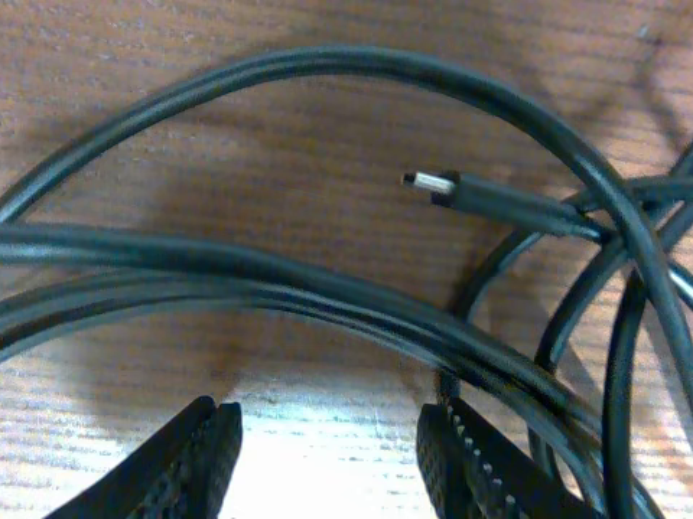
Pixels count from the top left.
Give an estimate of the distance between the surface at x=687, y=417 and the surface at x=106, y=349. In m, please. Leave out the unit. 0.144
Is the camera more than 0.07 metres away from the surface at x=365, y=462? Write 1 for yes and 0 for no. 1
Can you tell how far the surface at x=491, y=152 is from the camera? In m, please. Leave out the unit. 0.106
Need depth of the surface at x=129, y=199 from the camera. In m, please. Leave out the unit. 0.095
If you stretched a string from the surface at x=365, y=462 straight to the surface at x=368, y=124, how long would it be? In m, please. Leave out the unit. 0.078
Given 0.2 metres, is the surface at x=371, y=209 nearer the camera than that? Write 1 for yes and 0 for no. 1
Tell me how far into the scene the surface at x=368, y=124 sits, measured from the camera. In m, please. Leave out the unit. 0.101
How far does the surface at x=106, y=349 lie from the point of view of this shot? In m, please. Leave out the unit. 0.098
